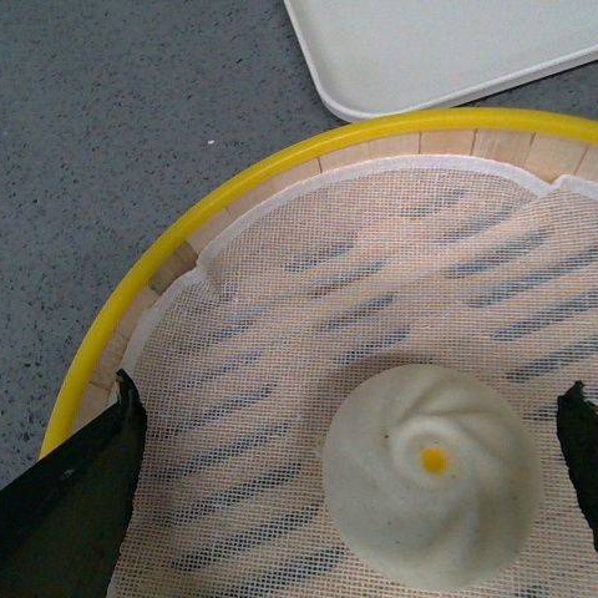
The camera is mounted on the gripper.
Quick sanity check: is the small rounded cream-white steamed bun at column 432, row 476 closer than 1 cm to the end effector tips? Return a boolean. False
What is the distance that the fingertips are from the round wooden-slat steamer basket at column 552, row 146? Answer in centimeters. Looks like 11.4 cm.
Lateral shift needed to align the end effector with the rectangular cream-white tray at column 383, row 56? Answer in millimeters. Should be 34 mm to the right.
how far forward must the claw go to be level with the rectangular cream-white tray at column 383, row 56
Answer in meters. Around 0.211 m forward.
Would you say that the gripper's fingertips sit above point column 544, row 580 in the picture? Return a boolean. True.
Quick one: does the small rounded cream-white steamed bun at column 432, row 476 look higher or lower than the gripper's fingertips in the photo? In the photo, the small rounded cream-white steamed bun at column 432, row 476 appears lower than the gripper's fingertips.
